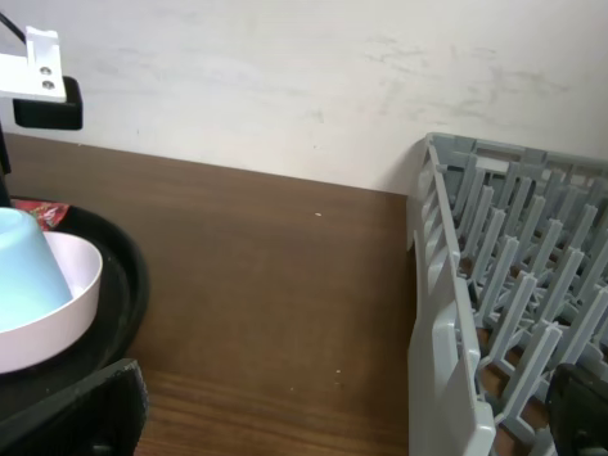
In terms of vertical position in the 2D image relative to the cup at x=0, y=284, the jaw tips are further down.
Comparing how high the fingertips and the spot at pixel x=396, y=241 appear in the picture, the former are lower.
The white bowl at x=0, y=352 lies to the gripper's left.
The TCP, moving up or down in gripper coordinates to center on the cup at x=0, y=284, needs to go 6.8 centimetres down.
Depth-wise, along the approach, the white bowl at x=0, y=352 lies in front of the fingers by 13.2 centimetres.
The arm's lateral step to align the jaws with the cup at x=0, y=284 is 21.4 centimetres left.
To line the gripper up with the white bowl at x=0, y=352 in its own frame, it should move 21.7 centimetres left and 10.9 centimetres down.
